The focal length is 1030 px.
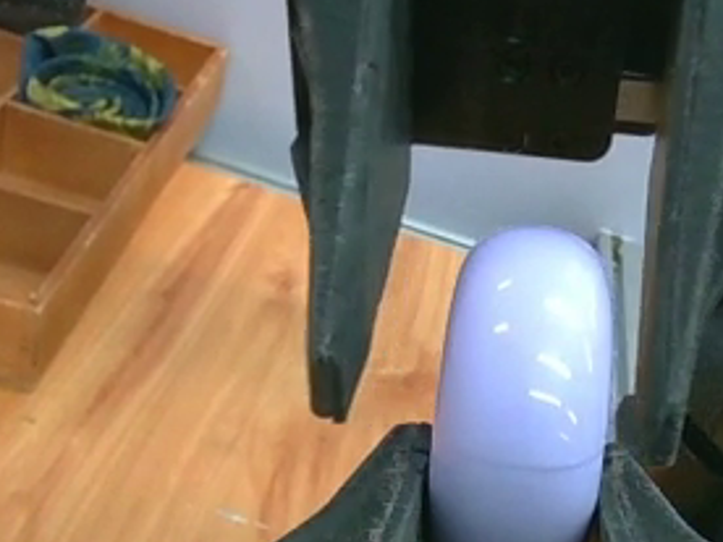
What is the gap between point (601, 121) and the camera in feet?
0.627

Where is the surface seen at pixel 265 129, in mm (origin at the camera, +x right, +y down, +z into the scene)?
(-69, -105, 792)

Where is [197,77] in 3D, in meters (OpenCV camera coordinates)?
(-0.107, -0.129, 0.719)

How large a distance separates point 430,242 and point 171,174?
176mm

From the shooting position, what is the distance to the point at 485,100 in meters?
0.193

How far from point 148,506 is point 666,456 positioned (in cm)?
36.5

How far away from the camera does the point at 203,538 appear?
17.95 inches

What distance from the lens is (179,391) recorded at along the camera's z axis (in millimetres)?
530

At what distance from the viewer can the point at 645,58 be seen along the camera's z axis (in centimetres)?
18.2

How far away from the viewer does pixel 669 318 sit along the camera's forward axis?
0.431 ft

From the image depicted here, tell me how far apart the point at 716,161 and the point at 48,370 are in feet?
1.444

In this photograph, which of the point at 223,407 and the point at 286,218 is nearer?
the point at 223,407

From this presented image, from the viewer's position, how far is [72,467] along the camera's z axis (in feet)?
1.549

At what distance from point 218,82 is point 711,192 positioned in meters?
0.668

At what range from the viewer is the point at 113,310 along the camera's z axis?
1.871 ft

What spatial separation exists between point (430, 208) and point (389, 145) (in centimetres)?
65.6

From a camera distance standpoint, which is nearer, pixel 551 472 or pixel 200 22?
pixel 551 472

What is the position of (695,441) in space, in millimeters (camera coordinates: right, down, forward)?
(160, 82, 472)

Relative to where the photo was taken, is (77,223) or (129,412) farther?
(77,223)

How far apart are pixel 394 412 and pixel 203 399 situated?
0.100m

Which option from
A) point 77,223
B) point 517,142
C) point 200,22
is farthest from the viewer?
point 200,22

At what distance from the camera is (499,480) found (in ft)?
0.356

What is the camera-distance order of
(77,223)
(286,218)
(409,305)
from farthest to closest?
(286,218) → (409,305) → (77,223)
